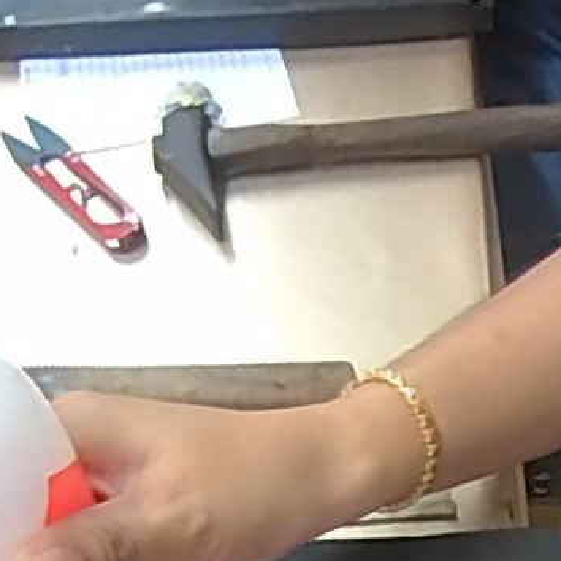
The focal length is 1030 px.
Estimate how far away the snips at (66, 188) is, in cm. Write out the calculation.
Edges: (3, 132), (131, 259)
Actual size ≈ 9.0 cm
Size in pixels = √((131 − 3)² + (259 − 132)²) = 180 px
Distance from the camera = focal length × actual size ÷ size in pixels = 1030 × 9.0 ÷ 180 = 51.5 cm
